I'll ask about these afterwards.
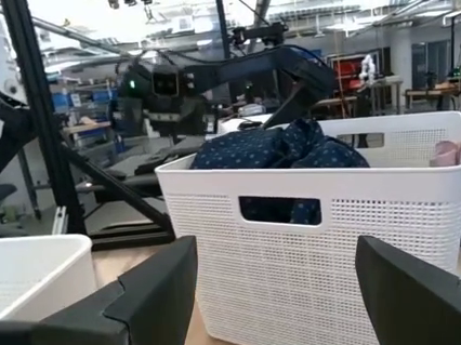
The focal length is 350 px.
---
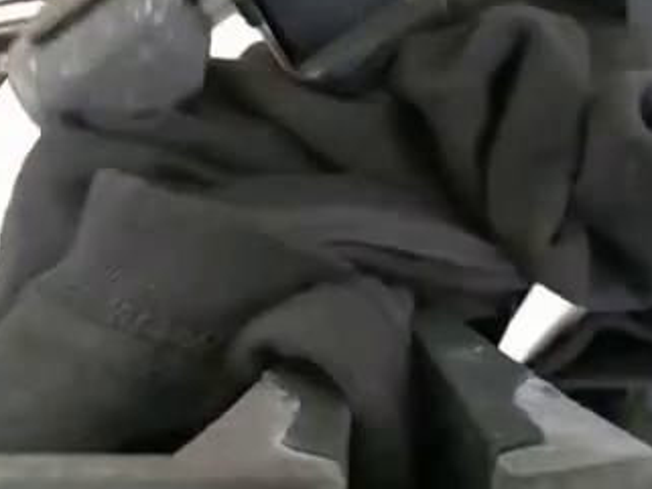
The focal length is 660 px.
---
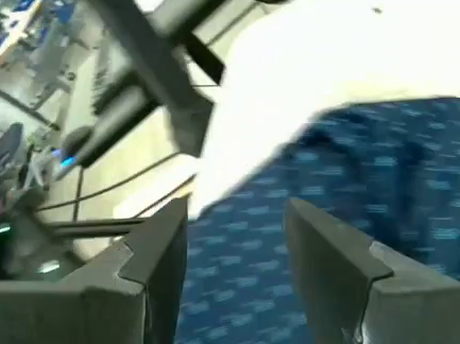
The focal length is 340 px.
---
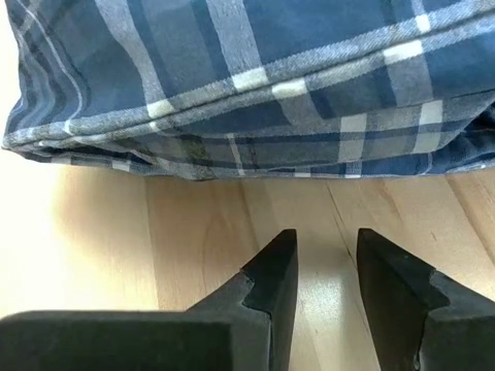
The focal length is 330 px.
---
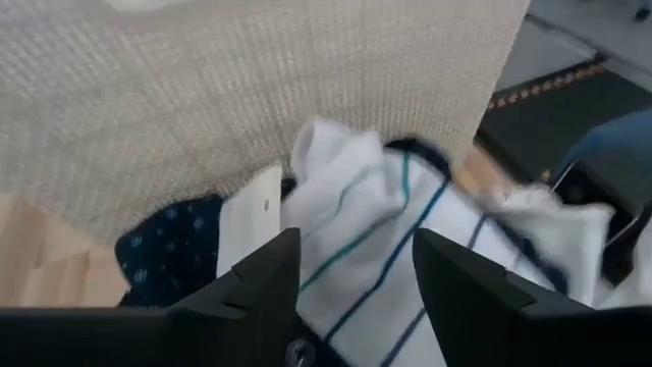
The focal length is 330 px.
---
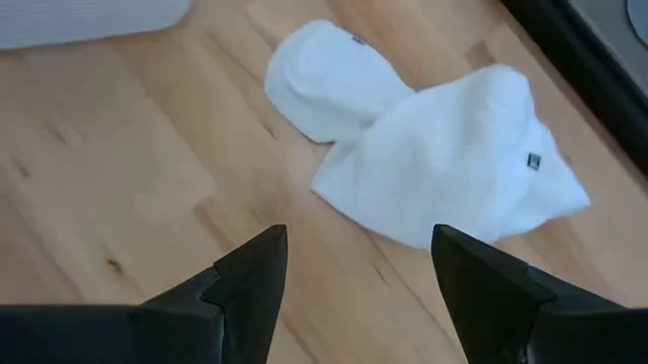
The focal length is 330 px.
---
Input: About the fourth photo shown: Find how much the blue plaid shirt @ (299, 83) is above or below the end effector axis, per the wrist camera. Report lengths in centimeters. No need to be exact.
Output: Roughly 5 centimetres up.
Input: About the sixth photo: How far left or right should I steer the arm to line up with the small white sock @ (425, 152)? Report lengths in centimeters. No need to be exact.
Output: 4 centimetres right, more or less.
